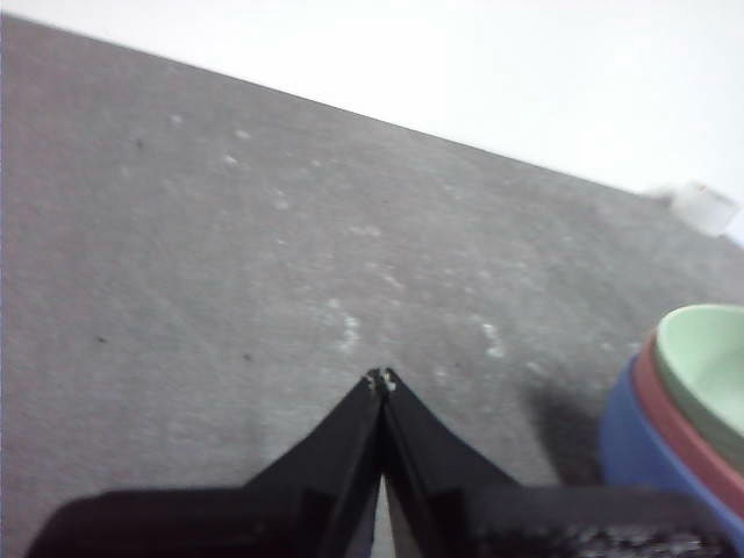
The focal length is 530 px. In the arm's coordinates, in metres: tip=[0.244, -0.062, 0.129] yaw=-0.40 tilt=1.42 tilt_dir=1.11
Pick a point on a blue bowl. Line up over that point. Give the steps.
Blue bowl: pixel (636, 456)
Where the gripper would land: below the picture
Offset right in the picture ≈ 0.155 m
Offset up in the picture ≈ 0.080 m
Picture right, in the arm's axes = (cos(yaw), sin(yaw)) = (cos(-0.40), sin(-0.40)) = (0.921, -0.389)
Picture up, in the arm's axes = (-sin(yaw), cos(yaw)) = (0.389, 0.921)
Move = offset right × picture right + offset up × picture up = 0.155 × (0.921, -0.389) + 0.080 × (0.389, 0.921) = (0.174, 0.013) m
New position = tip + move = (0.244, -0.062) + (0.174, 0.013) = (0.418, -0.049) m
Length of the move = √(0.174² + 0.013²) = 0.174 m
Lined up before moving (within 0.02 m)? 0.174 ≥ 0.02, so no
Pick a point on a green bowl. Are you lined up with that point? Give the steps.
Green bowl: pixel (699, 337)
Where the gripper would land: below the picture
Offset right in the picture ≈ 0.210 m
Offset up in the picture ≈ 0.155 m
Picture right, in the arm's axes = (cos(yaw), sin(yaw)) = (cos(-0.40), sin(-0.40)) = (0.921, -0.389)
Picture up, in the arm's axes = (-sin(yaw), cos(yaw)) = (0.389, 0.921)
Move = offset right × picture right + offset up × picture up = 0.210 × (0.921, -0.389) + 0.155 × (0.389, 0.921) = (0.254, 0.061) m
New position = tip + move = (0.244, -0.062) + (0.254, 0.061) = (0.498, -0.001) m
Length of the move = √(0.254² + 0.061²) = 0.261 m
Lined up (within 0.02 m)? 0.261 ≥ 0.02, so no
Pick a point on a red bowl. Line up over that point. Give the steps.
Red bowl: pixel (724, 481)
Where the gripper would land: below the picture
Offset right in the picture ≈ 0.163 m
Offset up in the picture ≈ 0.045 m
Picture right, in the arm's axes = (cos(yaw), sin(yaw)) = (cos(-0.40), sin(-0.40)) = (0.921, -0.389)
Picture up, in the arm's axes = (-sin(yaw), cos(yaw)) = (0.389, 0.921)
Move = offset right × picture right + offset up × picture up = 0.163 × (0.921, -0.389) + 0.045 × (0.389, 0.921) = (0.168, -0.022) m
New position = tip + move = (0.244, -0.062) + (0.168, -0.022) = (0.412, -0.084) m
Length of the move = √(0.168² + (-0.022)²) = 0.169 m
Lined up before moving (within 0.02 m)? 0.169 ≥ 0.02, so no
